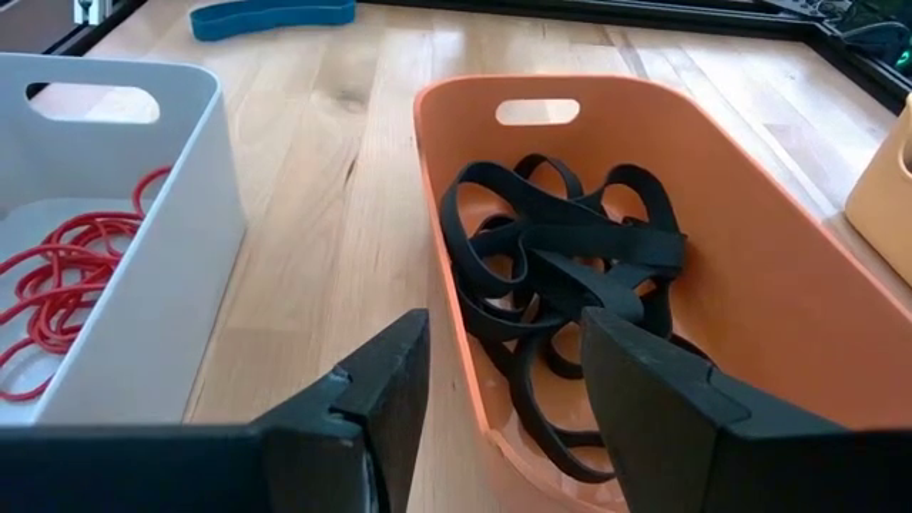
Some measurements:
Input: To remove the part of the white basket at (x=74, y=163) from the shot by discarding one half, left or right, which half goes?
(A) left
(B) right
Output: A
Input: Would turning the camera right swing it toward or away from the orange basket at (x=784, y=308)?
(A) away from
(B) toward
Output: B
